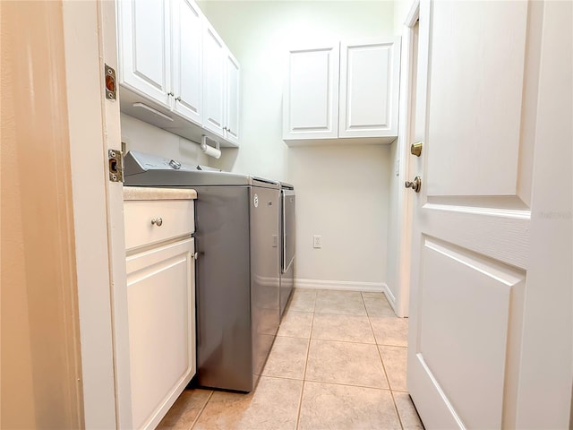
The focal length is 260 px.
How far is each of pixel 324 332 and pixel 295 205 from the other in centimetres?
115

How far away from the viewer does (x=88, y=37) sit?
41cm

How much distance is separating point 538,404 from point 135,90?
164 cm

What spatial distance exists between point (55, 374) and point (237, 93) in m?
2.40

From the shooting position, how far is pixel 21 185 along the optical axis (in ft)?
1.21

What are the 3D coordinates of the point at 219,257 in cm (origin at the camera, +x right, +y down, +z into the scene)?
(-27, 18, 108)

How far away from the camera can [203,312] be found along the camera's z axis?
1.11m

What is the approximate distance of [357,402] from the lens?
1.11 meters

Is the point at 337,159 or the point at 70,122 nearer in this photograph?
the point at 70,122

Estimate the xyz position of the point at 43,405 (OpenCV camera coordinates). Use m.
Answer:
(-0.37, 0.29, 0.40)

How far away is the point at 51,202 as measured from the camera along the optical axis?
380mm

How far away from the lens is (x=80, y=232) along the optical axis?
40 centimetres

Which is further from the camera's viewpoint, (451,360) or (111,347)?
(451,360)

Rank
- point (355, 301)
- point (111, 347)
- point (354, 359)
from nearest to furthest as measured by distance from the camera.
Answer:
point (111, 347) < point (354, 359) < point (355, 301)

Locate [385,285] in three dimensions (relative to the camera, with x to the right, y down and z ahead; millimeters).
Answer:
(895, 636, 2383)

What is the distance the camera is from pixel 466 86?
28.2 inches

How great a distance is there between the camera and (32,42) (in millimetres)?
355

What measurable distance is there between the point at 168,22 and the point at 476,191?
1.66 metres

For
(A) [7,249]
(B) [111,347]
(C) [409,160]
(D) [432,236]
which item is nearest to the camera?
(A) [7,249]

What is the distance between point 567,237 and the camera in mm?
418

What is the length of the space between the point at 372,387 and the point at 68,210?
1335 mm

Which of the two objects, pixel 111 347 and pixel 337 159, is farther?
pixel 337 159

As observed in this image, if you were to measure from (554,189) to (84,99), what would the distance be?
2.53ft
